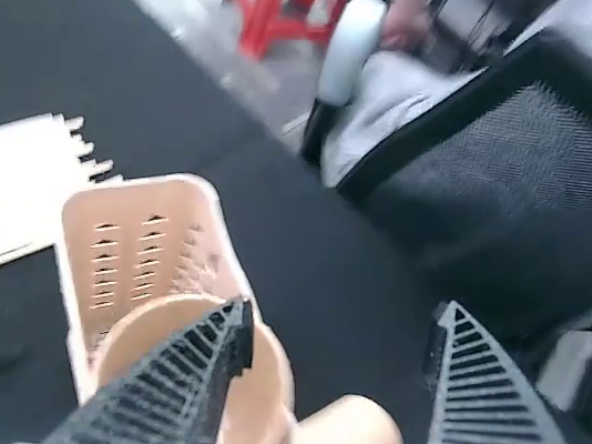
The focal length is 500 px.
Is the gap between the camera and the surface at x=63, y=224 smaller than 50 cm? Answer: Yep.
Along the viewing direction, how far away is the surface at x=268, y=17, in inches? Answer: 58.9 in.
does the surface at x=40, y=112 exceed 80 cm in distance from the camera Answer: Nope.
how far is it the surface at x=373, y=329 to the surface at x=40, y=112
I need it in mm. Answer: 340 mm.
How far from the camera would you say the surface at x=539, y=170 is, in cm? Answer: 47.5 cm.
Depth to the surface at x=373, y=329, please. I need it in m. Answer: 0.422 m.
